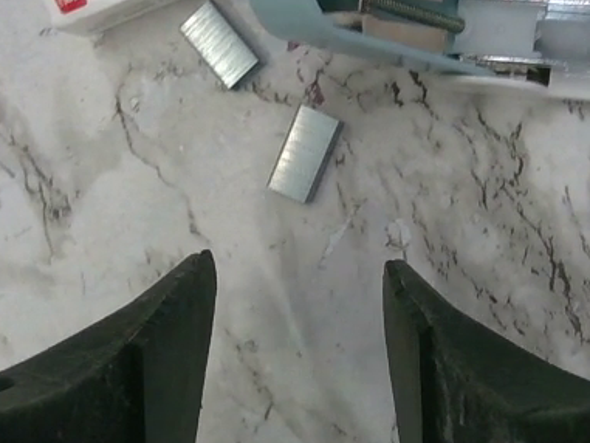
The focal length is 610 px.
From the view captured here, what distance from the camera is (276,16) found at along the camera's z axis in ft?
0.349

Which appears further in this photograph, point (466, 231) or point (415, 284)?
point (466, 231)

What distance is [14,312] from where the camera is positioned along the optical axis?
0.688 feet

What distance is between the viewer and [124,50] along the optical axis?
0.186 metres

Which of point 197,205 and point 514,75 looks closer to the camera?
point 514,75

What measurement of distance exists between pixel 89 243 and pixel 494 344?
144 millimetres

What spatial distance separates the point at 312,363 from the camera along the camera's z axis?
18.1 centimetres

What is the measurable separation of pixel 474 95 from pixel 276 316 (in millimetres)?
85

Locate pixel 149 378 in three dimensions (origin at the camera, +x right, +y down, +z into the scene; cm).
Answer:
(-2.3, 2.5, 9.7)

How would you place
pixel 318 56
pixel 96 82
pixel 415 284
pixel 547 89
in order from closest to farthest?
pixel 415 284 < pixel 547 89 < pixel 318 56 < pixel 96 82

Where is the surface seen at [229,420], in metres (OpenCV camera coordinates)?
(-0.020, 0.061, 0.192)

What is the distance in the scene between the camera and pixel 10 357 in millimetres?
213

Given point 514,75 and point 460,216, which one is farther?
point 460,216

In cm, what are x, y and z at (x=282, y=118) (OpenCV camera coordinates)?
(-0.3, -3.0, 17.5)

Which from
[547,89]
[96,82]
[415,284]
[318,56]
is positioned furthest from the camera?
[96,82]

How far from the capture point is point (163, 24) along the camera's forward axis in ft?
0.595

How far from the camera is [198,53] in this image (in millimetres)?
173

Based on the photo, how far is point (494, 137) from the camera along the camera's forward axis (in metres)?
0.159

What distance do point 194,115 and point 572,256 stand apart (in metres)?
0.114

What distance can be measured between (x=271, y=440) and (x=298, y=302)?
44mm

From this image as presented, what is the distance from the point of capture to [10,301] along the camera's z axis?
21.0 centimetres

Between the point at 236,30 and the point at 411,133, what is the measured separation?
5.8 cm

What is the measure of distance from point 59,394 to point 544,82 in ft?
0.401
